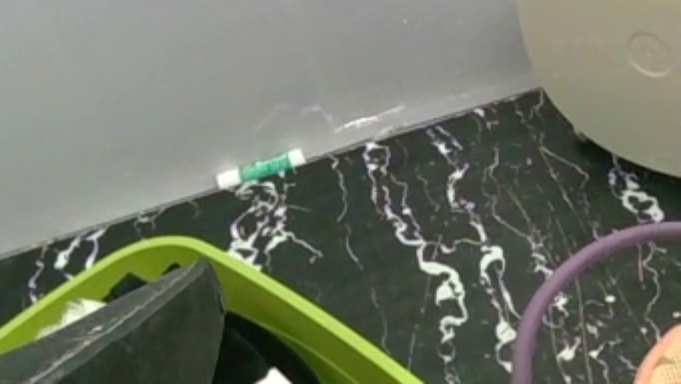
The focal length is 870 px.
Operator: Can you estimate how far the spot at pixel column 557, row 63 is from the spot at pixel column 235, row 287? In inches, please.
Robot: 11.5 in
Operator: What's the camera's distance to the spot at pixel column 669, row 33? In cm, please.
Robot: 55.8 cm
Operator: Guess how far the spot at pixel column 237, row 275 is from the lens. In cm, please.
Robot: 60.7 cm
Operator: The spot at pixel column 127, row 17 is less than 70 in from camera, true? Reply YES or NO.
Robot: YES
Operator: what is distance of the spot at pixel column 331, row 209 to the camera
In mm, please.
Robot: 749 mm
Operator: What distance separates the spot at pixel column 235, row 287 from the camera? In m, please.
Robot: 0.614 m
